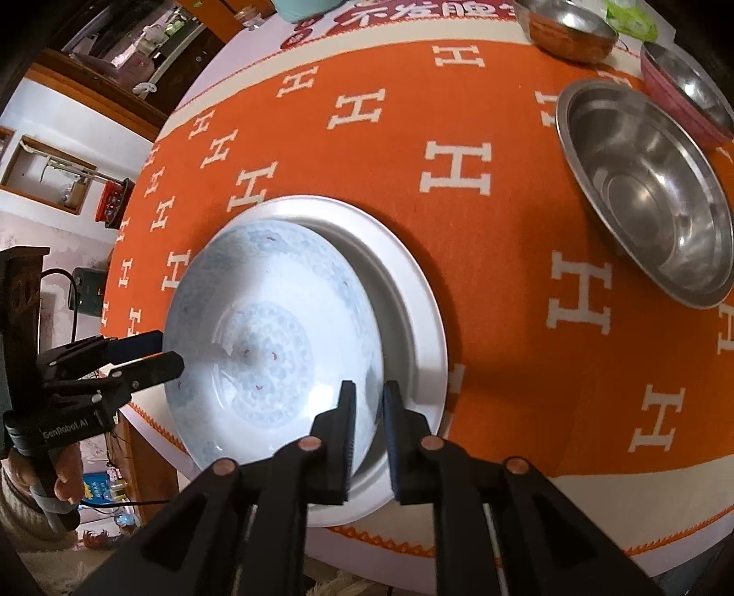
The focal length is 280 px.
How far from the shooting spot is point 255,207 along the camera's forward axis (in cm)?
18.4

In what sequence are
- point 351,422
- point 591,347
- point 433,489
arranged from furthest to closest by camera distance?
point 591,347, point 351,422, point 433,489

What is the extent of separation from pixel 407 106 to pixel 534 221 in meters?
0.134

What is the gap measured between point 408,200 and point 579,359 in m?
0.140

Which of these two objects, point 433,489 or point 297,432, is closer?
point 433,489

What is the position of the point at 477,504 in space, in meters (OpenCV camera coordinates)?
(0.026, 0.045, 0.052)

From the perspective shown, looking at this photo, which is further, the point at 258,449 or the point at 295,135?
the point at 295,135

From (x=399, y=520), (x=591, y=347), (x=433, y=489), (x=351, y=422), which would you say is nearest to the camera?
(x=433, y=489)

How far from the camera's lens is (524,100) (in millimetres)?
144

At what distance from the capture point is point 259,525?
0.045m

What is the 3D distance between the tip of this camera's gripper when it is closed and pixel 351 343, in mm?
30

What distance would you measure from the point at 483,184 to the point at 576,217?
0.209ft

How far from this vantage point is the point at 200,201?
0.241m

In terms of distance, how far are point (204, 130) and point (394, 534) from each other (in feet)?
1.577

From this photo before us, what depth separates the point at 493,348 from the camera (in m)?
0.140

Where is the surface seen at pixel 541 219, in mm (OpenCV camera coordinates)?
(103, -57, 137)

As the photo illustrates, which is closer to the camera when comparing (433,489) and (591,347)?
(433,489)

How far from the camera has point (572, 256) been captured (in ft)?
0.423

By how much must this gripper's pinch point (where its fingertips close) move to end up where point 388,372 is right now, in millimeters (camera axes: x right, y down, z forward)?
(9, -8, 13)

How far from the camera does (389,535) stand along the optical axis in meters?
0.143

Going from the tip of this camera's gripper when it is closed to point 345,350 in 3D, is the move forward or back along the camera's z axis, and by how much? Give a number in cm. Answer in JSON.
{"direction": "forward", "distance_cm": 2.0}

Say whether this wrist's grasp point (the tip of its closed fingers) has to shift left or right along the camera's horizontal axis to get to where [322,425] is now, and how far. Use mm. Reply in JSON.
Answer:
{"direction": "left", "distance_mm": 17}

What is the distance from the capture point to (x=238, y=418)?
17.3cm

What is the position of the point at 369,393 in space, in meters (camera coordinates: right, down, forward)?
(0.001, 0.036, 0.125)

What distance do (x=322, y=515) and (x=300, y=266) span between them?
15.5 cm

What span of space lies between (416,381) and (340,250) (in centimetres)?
8.4

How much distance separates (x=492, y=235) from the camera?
0.481 ft
